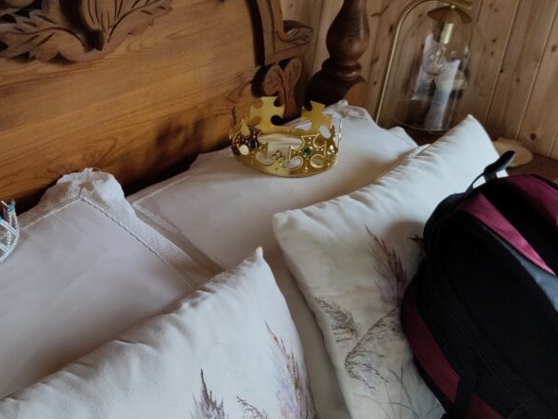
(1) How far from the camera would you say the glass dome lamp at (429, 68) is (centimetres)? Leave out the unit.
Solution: 223.4
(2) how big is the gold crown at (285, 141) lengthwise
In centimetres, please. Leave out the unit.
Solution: 18.3
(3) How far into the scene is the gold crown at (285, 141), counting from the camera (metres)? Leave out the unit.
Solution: 1.805
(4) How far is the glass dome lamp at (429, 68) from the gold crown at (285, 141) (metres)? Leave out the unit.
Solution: 0.610
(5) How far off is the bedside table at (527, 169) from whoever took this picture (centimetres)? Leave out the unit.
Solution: 227.8
